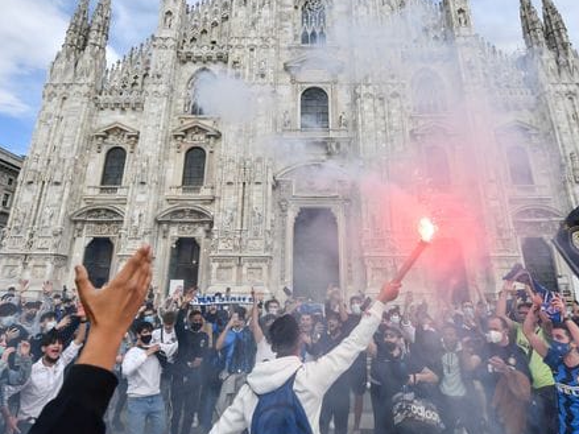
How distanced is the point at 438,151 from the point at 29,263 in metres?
20.1

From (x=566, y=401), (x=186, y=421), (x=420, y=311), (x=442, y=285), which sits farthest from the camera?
(x=442, y=285)

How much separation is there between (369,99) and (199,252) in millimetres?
11206

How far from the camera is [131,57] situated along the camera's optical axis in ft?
65.6

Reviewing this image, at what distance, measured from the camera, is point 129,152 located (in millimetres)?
18587

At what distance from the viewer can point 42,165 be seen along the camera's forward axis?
17318 millimetres

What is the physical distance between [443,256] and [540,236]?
4.69 meters

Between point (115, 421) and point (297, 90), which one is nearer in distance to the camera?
point (115, 421)

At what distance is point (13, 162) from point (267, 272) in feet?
102

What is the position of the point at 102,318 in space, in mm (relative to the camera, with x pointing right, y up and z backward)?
(-583, -316, -1078)

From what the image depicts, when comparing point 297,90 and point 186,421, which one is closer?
point 186,421

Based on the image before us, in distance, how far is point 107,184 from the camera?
60.7 feet

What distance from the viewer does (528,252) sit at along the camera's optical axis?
16165 mm

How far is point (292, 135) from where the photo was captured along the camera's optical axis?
58.7ft

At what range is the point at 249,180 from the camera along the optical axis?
16641mm

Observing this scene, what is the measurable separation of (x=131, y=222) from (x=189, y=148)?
4.90m

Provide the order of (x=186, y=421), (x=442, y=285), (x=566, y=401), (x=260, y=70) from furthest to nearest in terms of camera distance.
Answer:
1. (x=260, y=70)
2. (x=442, y=285)
3. (x=186, y=421)
4. (x=566, y=401)

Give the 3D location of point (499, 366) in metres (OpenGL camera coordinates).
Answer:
(2.52, -1.79, -4.23)

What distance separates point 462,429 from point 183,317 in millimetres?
5023

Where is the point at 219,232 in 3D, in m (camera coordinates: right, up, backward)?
(-3.21, -0.73, -16.01)

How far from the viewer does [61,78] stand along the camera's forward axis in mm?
18713

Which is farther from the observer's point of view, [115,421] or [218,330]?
[218,330]

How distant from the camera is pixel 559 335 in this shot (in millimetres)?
3855
